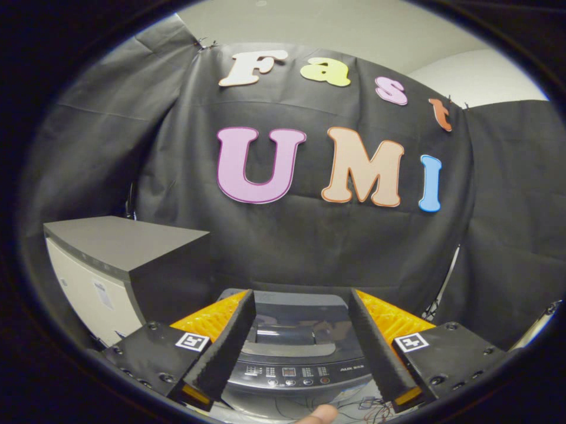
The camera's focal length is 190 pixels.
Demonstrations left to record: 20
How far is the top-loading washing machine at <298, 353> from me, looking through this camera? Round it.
29 cm.
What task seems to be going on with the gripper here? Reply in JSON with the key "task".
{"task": "positioning the open gripper in front of a washing machine, perhaps to operate it"}
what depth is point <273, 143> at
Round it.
59 cm.
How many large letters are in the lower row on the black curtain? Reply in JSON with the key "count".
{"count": 3}
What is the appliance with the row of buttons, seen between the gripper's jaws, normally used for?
Washing clothes
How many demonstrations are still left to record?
There are 20 demonstrations left to record.
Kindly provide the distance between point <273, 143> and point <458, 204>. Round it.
83 cm.
